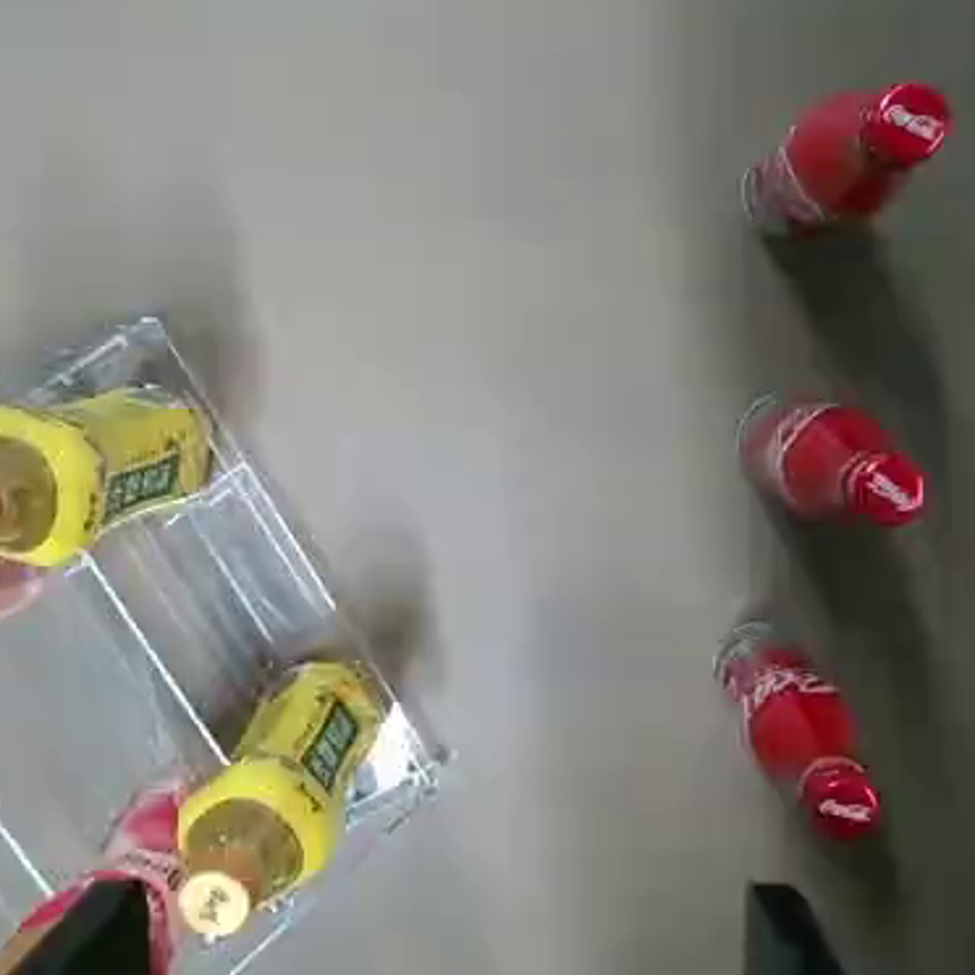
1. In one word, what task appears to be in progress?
Sorting
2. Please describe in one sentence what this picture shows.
The picture shows three red-capped bottles standing on a grey surface at the right, and a clear, compartmented container holding yellow-labelled and pinkish-red bottles at the left, with dark gripper tips at the bottom edge.
3. tool tip to the cola @ <832, 452>, in tool frame
Use inches. Reply in plain English.
To bring the fingertips to the cola @ <832, 452>, the gripper must move 5.5 in right, 2.6 in up and 11.3 in forward.
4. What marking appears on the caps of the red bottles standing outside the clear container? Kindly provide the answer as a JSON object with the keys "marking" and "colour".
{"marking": "Coca-Cola script lettering", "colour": "white"}
